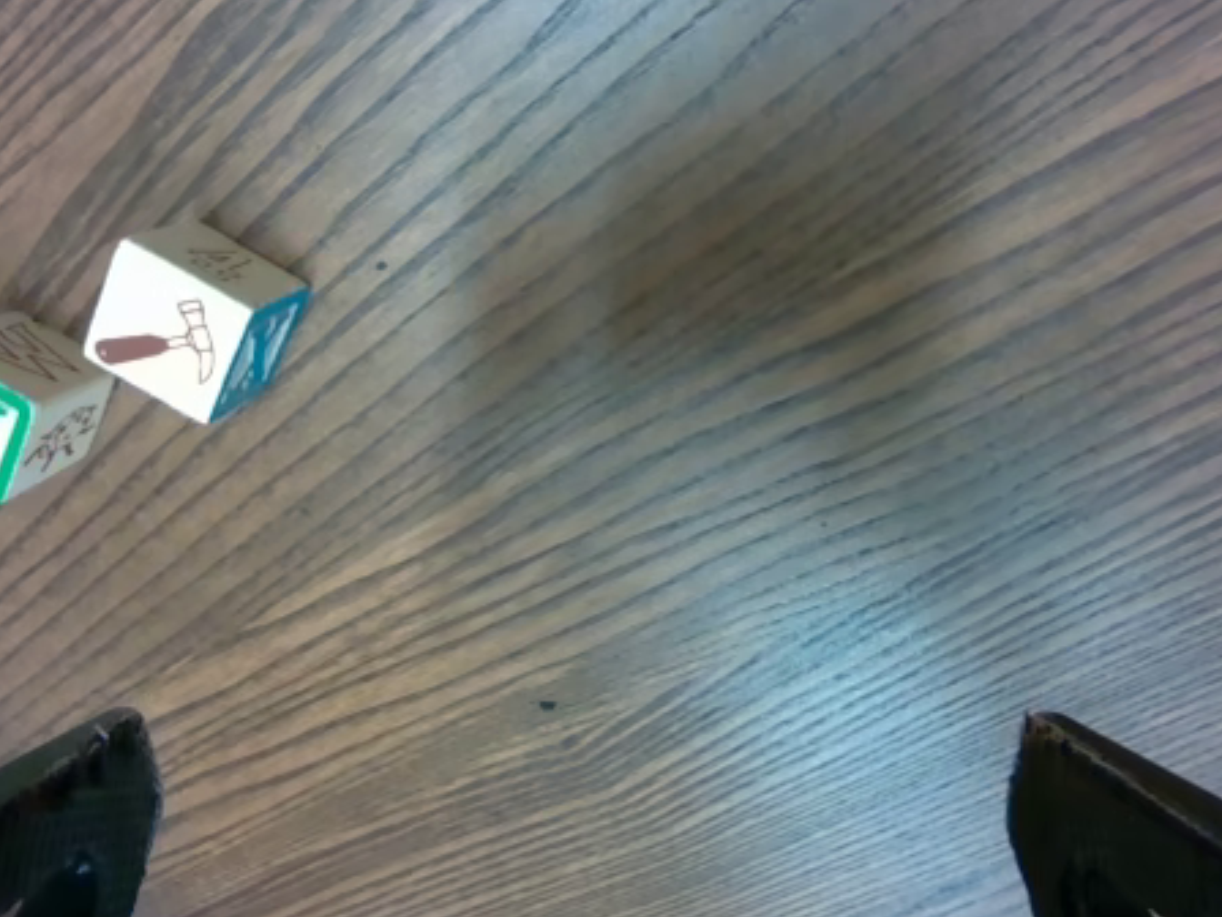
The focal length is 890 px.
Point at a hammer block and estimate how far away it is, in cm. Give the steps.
Position in the image: (200, 307)
Opposite edges: (110, 272), (277, 366)
Size in the image = √((277 - 110)² + (366 - 272)²) = 192 px
True size ≈ 3.9 cm
Depth = focal length · true size / size in the image = 890 · 3.9 / 192 = 18.1 cm
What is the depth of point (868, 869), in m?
0.242
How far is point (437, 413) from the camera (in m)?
0.212
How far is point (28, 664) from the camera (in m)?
0.258
